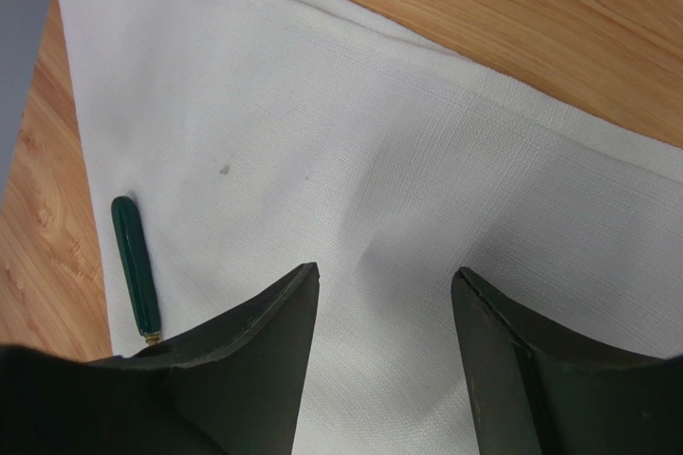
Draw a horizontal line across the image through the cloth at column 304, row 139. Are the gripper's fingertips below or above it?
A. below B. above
A.
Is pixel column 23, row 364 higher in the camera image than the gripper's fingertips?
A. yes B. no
B.
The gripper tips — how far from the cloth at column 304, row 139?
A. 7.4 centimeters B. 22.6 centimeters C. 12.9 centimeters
A.
